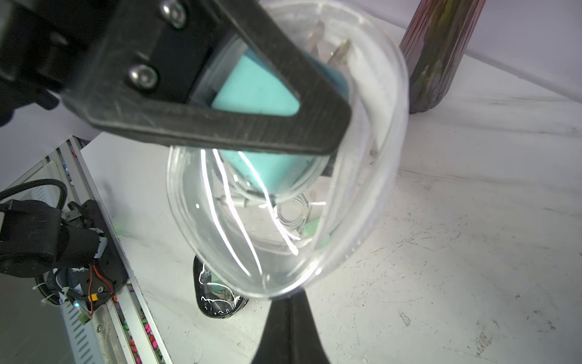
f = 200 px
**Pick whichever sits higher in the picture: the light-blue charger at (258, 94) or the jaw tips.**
The light-blue charger at (258, 94).

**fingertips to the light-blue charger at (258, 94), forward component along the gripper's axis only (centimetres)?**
0.8 cm.

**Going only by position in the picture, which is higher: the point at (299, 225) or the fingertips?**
The point at (299, 225).

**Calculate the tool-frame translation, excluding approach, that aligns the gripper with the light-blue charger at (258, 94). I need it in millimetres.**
Left: 10 mm, then up: 81 mm.

